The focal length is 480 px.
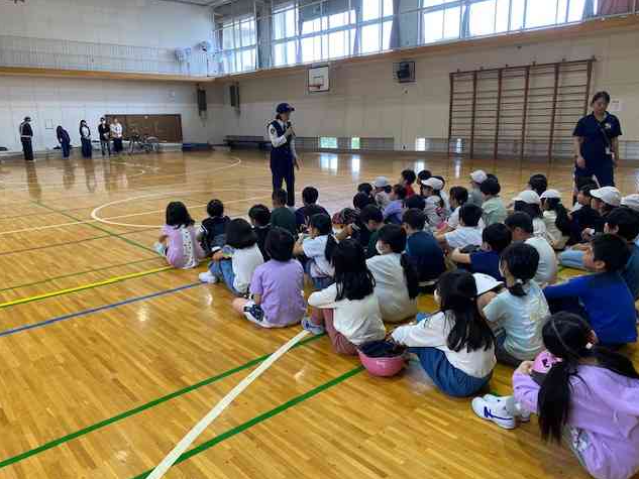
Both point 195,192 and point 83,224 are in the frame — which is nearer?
point 83,224

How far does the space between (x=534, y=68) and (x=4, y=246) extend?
1318 centimetres

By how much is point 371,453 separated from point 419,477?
0.23m

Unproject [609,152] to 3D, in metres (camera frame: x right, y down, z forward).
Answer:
(3.36, -1.01, 5.52)

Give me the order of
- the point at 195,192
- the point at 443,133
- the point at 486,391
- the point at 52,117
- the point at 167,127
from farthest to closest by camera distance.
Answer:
the point at 167,127, the point at 52,117, the point at 443,133, the point at 195,192, the point at 486,391

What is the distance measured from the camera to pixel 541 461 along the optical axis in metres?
1.95

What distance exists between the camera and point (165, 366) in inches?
110

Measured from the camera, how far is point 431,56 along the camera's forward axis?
50.2ft

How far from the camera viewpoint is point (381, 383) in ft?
8.36

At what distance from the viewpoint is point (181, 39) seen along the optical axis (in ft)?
71.8

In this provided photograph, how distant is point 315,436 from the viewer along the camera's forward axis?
2.14m

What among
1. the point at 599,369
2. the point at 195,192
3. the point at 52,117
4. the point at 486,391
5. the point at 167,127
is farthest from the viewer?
the point at 167,127

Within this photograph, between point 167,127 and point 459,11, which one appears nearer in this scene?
point 459,11

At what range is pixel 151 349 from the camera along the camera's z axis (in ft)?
9.88

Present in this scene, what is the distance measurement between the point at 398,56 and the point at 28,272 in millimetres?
13763

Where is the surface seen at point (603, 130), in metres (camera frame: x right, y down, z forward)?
(3.22, -1.24, 5.40)

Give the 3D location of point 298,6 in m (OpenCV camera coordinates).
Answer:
(-0.85, -9.31, 19.03)

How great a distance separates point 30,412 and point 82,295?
68.1 inches

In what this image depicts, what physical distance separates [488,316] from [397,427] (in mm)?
740

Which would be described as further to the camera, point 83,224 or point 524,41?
point 524,41

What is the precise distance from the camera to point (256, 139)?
2238 centimetres

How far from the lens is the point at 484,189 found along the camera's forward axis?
465cm

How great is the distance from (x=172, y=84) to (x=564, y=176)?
18.2 metres
